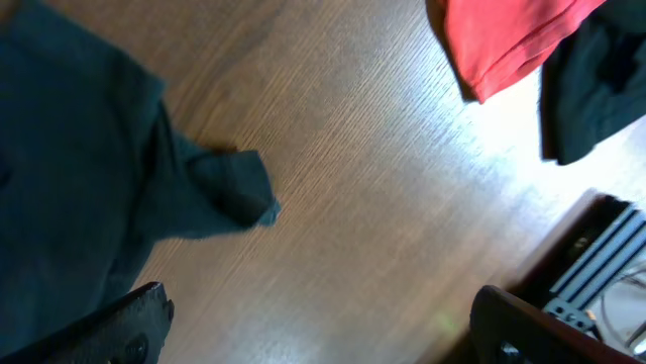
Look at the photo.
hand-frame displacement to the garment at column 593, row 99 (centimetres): 20.8 right / 2.5 up / 18.2 forward
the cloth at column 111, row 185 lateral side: left
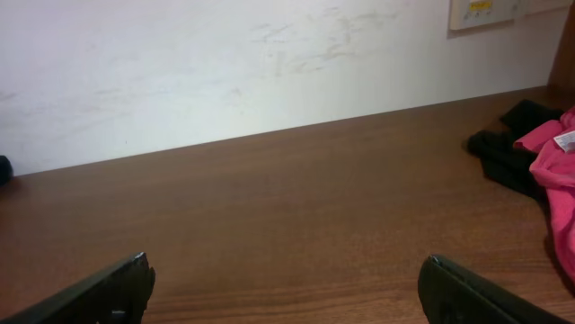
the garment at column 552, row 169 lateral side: right
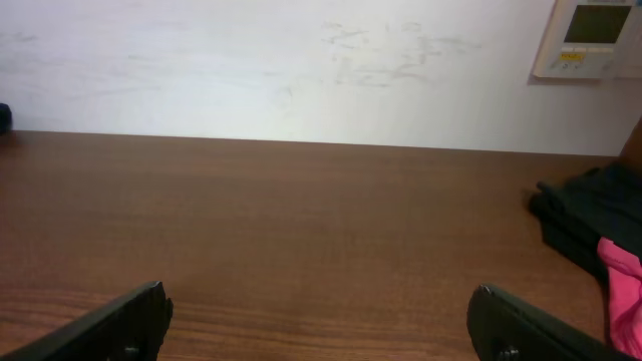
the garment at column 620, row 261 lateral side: right
